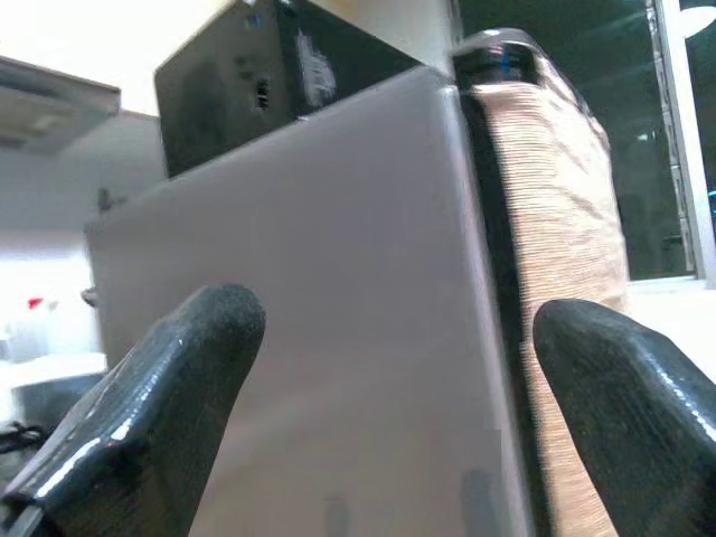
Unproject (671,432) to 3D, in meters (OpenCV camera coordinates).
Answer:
(0.041, 0.021, 0.060)

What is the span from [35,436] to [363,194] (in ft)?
2.32

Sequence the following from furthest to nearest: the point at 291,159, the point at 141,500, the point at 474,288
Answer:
the point at 291,159 > the point at 474,288 > the point at 141,500

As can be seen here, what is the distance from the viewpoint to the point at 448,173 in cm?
22.4

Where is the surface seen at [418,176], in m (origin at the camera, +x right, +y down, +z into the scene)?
(0.030, -0.049, 0.232)

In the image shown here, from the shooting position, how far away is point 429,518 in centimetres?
25.0

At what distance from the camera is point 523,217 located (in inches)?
9.02

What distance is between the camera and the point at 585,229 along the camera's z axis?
0.834ft

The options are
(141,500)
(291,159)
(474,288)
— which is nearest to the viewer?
(141,500)

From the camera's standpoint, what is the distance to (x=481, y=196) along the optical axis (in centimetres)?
22.6

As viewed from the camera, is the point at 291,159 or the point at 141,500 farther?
the point at 291,159

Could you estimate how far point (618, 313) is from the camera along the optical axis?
3.24 inches

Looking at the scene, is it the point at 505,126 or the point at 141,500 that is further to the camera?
the point at 505,126

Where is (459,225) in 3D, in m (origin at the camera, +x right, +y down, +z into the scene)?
(0.048, -0.023, 0.222)

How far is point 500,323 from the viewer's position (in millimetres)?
222

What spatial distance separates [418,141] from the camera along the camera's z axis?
23.1 cm

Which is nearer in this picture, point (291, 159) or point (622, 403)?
point (622, 403)

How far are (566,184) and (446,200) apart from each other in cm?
7.4

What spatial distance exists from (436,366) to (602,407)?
6.50 inches

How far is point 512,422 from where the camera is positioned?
22.0 centimetres

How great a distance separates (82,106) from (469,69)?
1.00 m

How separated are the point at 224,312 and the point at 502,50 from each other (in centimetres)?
21.2
